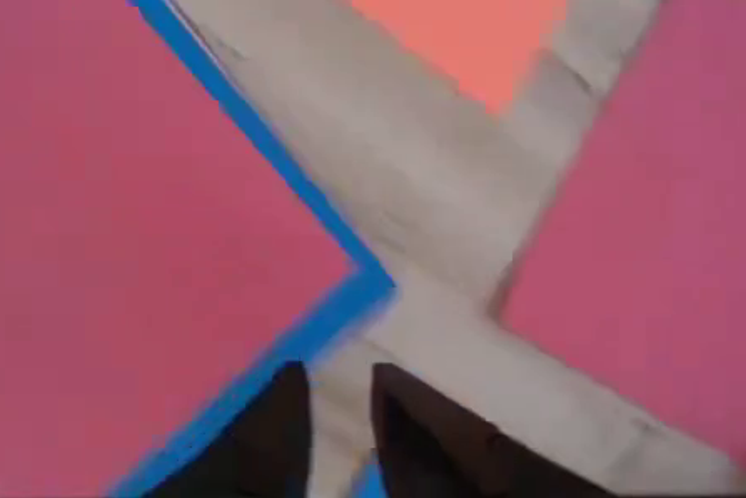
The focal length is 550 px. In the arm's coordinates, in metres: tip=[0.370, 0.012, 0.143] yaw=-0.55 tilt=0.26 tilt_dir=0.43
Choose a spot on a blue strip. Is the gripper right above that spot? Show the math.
Blue strip: pixel (359, 294)
Where the gripper would land: (277, 290)
Error right in the picture ≈ 0.040 m
Error up in the picture ≈ -0.002 m
Picture right, in the arm's axes = (cos(yaw), sin(yaw)) = (cos(-0.55), sin(-0.55)) = (0.853, -0.523)
Picture up, in the arm's axes = (-sin(yaw), cos(yaw)) = (0.523, 0.853)
Move = error right × picture right + error up × picture up = 0.040 × (0.853, -0.523) + (-0.002) × (0.523, 0.853) = (0.033, -0.023) m
Target = tip + move = (0.370, 0.012) + (0.033, -0.023) = (0.403, -0.011) m
Distance to move = √(0.033² + (-0.023)²) = 0.040 m
Lined up (within 0.02 m)? 0.040 ≥ 0.02, so no
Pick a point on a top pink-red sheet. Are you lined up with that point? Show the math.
Top pink-red sheet: pixel (671, 294)
Where the gripper would land: (277, 290)
Error right in the picture ≈ 0.220 m
Error up in the picture ≈ -0.006 m
Picture right, in the arm's axes = (cos(yaw), sin(yaw)) = (cos(-0.55), sin(-0.55)) = (0.853, -0.523)
Picture up, in the arm's axes = (-sin(yaw), cos(yaw)) = (0.523, 0.853)
Move = error right × picture right + error up × picture up = 0.220 × (0.853, -0.523) + (-0.006) × (0.523, 0.853) = (0.185, -0.120) m
Target = tip + move = (0.370, 0.012) + (0.185, -0.120) = (0.555, -0.108) m
Distance to move = √(0.185² + (-0.120)²) = 0.221 m
Lined up (within 0.02 m)? 0.221 ≥ 0.02, so no
